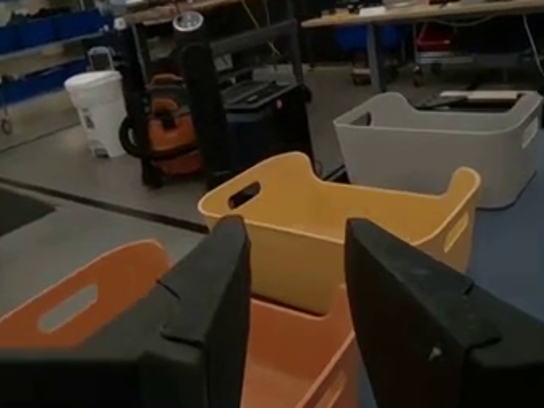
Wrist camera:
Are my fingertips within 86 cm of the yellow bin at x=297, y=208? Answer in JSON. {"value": true}
